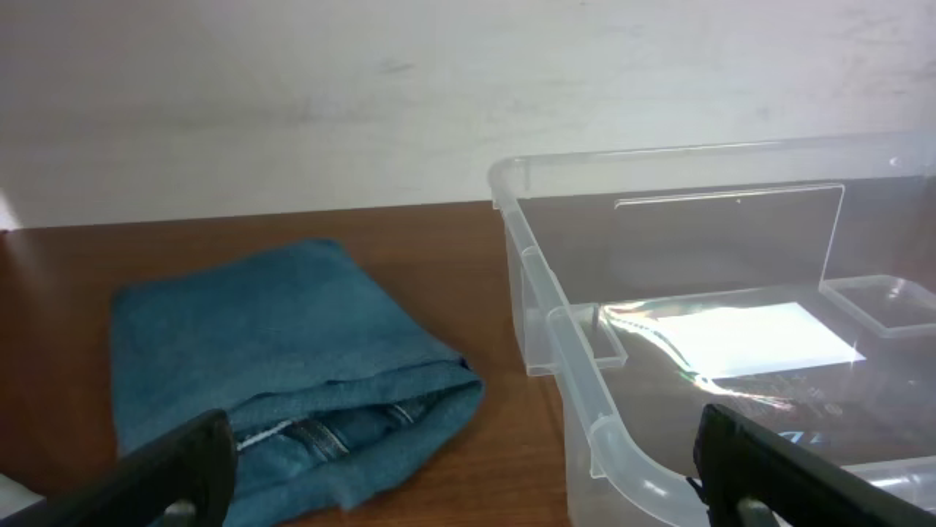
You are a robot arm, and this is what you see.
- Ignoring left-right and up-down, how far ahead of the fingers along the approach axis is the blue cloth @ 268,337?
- 180 mm
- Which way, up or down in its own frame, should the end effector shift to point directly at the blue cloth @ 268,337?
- down
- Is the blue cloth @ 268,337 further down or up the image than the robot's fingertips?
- up
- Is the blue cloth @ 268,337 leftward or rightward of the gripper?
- left
